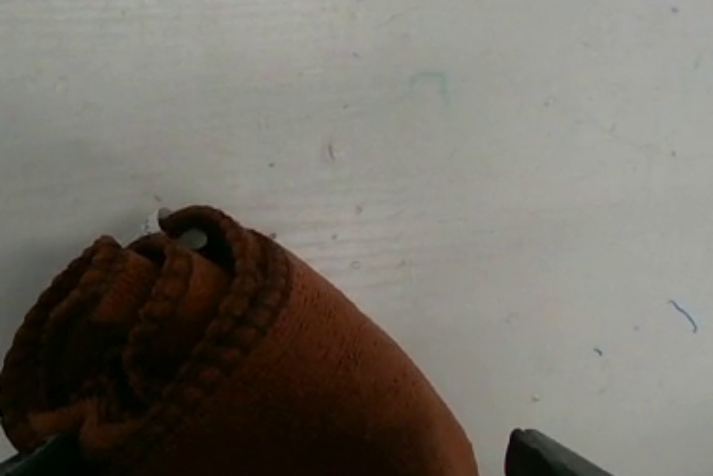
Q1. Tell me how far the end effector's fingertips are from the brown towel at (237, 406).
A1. I'd put it at 1.9 centimetres.

